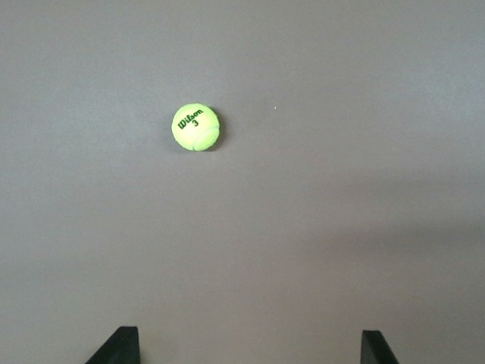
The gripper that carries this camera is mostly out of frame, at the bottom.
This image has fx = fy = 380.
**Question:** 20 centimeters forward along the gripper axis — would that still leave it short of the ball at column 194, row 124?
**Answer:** Yes

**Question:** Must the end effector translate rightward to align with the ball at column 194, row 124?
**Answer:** No

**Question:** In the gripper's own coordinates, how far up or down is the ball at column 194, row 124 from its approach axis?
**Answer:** 14.9 centimeters up

